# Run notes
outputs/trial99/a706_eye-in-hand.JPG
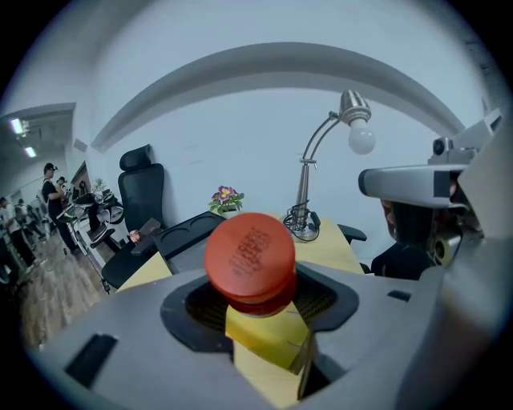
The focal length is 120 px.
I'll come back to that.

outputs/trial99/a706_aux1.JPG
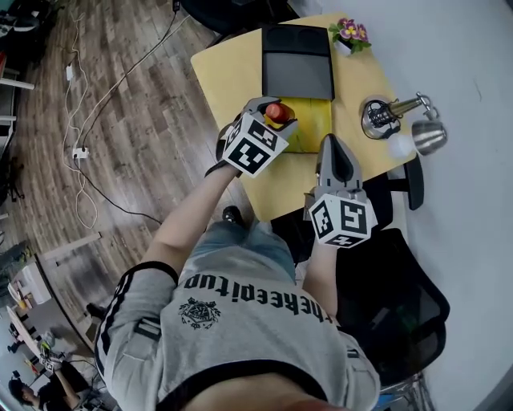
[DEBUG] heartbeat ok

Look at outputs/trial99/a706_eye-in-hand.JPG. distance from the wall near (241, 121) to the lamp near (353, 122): 58.2cm.
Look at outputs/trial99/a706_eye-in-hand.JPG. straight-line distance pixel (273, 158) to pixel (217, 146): 33.6cm.
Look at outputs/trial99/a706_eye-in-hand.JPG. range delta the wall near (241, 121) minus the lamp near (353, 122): 42.3cm.
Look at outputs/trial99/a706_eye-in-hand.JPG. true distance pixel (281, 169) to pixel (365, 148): 50.2cm.
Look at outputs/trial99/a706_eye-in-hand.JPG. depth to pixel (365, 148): 15.2cm.
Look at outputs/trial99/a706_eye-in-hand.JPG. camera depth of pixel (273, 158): 62.8cm.
